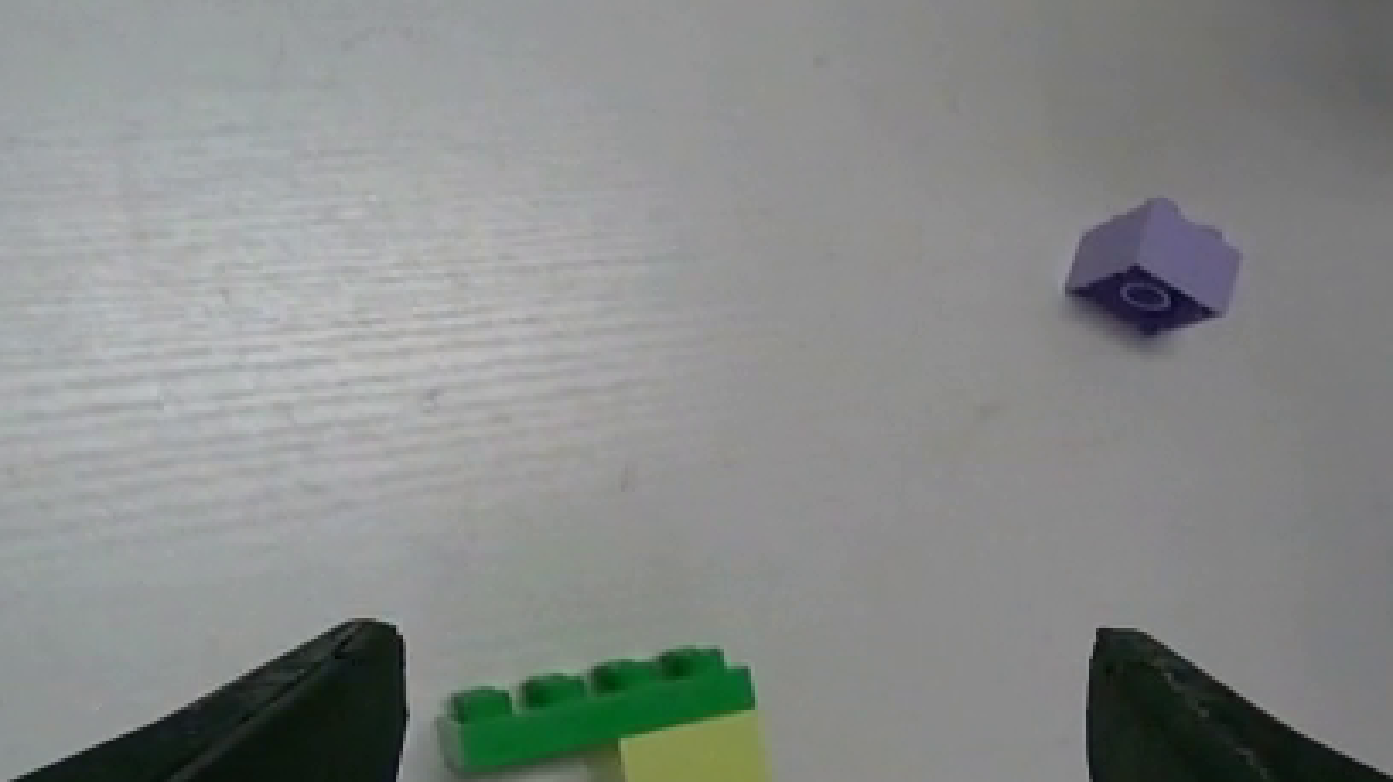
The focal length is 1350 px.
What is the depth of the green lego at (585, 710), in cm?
28.2
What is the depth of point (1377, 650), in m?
0.407
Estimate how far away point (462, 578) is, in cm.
30.0
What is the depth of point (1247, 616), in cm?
38.8
